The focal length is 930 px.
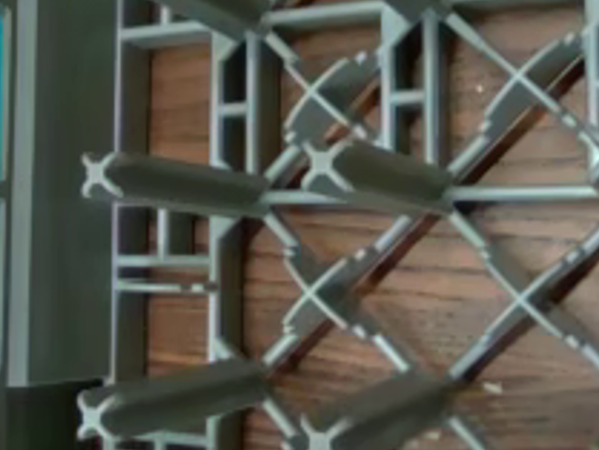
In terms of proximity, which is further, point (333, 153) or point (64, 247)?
point (64, 247)

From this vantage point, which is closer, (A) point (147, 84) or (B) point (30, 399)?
(B) point (30, 399)

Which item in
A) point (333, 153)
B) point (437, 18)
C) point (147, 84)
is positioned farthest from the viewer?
point (147, 84)

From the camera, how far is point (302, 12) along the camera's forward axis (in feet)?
0.875

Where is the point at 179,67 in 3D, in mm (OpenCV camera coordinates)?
(-39, -51, 298)

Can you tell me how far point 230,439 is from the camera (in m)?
0.278

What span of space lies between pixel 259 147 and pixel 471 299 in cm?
7.3

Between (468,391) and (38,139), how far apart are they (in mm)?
136

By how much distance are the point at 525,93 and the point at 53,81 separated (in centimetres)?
12.9

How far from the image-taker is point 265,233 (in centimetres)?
28.2

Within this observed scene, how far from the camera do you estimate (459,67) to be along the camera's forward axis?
259 millimetres

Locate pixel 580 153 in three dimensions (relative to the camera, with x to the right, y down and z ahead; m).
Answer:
(0.071, -0.018, 0.245)

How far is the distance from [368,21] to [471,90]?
3.5 cm

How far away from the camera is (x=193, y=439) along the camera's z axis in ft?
0.905

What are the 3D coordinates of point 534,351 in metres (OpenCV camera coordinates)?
(0.060, 0.033, 0.251)

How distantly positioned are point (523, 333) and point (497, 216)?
0.103ft

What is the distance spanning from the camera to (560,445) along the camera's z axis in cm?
24.9

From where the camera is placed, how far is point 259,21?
0.881ft

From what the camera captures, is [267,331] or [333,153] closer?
[333,153]

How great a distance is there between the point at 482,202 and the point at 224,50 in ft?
0.291

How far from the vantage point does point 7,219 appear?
0.248 m

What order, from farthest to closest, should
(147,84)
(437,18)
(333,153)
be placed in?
(147,84), (437,18), (333,153)

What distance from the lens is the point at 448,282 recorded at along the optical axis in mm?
260
